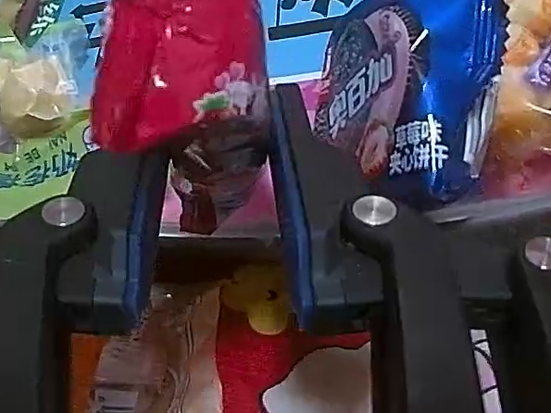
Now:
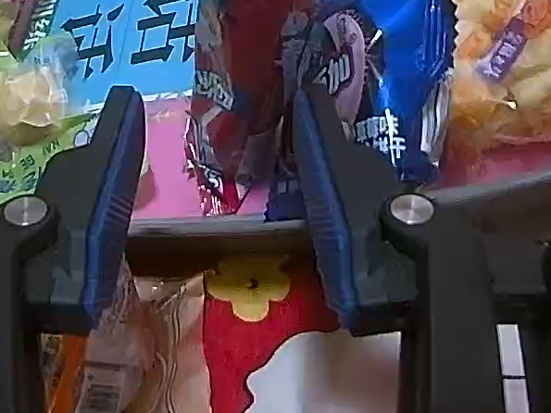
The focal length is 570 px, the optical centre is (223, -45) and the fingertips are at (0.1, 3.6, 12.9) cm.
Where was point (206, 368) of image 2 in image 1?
[220, 383]
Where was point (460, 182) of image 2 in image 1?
[501, 196]
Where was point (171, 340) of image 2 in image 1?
[184, 354]
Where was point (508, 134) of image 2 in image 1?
out of view
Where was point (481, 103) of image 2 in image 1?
[526, 112]
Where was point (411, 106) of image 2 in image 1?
[456, 112]
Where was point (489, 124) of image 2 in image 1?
[534, 135]
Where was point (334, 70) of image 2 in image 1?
[374, 71]
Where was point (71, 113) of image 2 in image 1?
[81, 105]
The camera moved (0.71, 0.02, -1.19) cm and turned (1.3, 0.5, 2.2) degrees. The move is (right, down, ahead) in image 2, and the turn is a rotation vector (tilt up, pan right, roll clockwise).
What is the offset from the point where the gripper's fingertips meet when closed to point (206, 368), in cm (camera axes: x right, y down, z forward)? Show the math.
Match in image 1: (220, 383)
Lens distortion: too large to triangulate
Depth by eye ≈ 13.4 cm
Right of the camera ≈ -0.5 cm
Down from the camera ≈ 12.0 cm
Offset = (right, down, depth) - fingertips = (-0.5, 12.0, 13.4) - (0.1, 3.6, 12.9) = (-0.6, 8.4, 0.5) cm
Between the fingers? no
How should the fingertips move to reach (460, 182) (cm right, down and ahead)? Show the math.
Match in image 1: (501, 196)
Lens distortion: too large to triangulate
Depth by eye ≈ 12.4 cm
Right of the camera ≈ 5.9 cm
Down from the camera ≈ 5.6 cm
Offset = (right, down, depth) - fingertips = (5.9, 5.6, 12.4) - (0.1, 3.6, 12.9) = (5.8, 2.0, -0.5) cm
Between the fingers? no
